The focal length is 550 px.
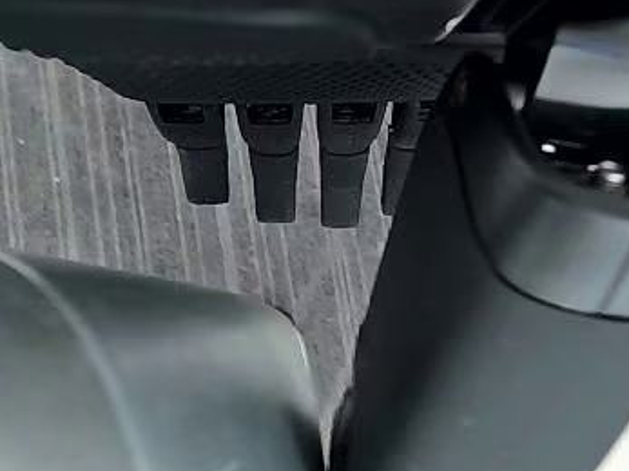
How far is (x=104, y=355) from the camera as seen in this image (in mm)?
72

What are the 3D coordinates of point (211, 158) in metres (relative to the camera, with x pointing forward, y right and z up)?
(0.147, -0.028, 0.021)

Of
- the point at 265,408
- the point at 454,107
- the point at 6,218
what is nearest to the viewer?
the point at 454,107

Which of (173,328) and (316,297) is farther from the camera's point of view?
(316,297)

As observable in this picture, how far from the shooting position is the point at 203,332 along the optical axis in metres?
0.088

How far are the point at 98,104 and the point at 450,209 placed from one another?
525 millimetres

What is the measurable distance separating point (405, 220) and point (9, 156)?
20.97 inches

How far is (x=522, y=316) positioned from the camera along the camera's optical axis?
0.201 ft

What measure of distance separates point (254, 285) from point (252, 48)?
45.6 cm

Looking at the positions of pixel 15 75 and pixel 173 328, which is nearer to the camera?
pixel 173 328

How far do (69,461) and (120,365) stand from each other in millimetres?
13

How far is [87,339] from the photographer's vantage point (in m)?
0.071

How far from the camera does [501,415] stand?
7.3 cm

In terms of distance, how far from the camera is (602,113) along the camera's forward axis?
60 millimetres

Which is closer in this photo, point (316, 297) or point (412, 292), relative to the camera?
point (412, 292)

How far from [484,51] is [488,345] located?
3.9 cm

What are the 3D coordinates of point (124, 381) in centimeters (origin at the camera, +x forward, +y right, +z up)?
(7.2, -2.5, -1.9)

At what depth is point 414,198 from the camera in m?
0.072

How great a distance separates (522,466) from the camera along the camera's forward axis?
0.079 meters

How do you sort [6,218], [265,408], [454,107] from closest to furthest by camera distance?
1. [454,107]
2. [265,408]
3. [6,218]

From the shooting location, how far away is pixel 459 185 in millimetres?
63

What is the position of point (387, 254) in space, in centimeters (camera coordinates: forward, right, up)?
(8.0, 1.1, -0.3)

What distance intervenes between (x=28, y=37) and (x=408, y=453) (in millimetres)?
76
